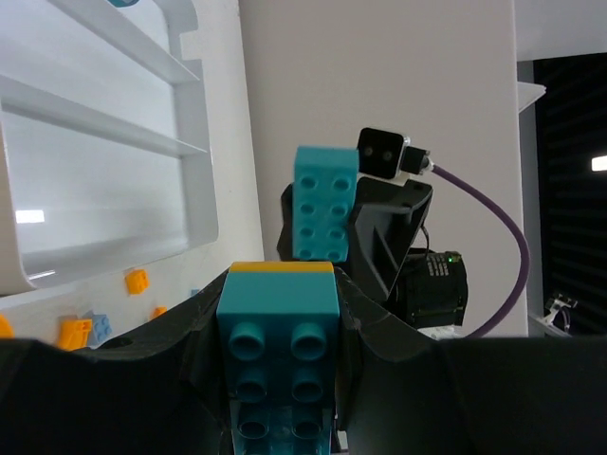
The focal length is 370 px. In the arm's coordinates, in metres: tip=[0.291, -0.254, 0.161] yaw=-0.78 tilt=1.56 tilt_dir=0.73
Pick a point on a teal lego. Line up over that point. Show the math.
Teal lego: pixel (325, 170)
Where the gripper would land: (33, 297)
Error right in the image ≈ 0.004 m
Error up in the image ≈ 0.059 m
Image right, in the arm's axes = (cos(yaw), sin(yaw)) = (cos(-0.78), sin(-0.78)) = (0.711, -0.703)
Image up, in the arm's axes = (-sin(yaw), cos(yaw)) = (0.703, 0.711)
Move = error right * image right + error up * image up = 0.004 * (0.711, -0.703) + 0.059 * (0.703, 0.711) = (0.044, 0.039) m
New position = tip + move = (0.291, -0.254) + (0.044, 0.039) = (0.335, -0.215) m
Distance to move = sqrt(0.044^2 + 0.039^2) = 0.059 m
Lined up to begin with (within 0.02 m)? 0.059 >= 0.02, so no
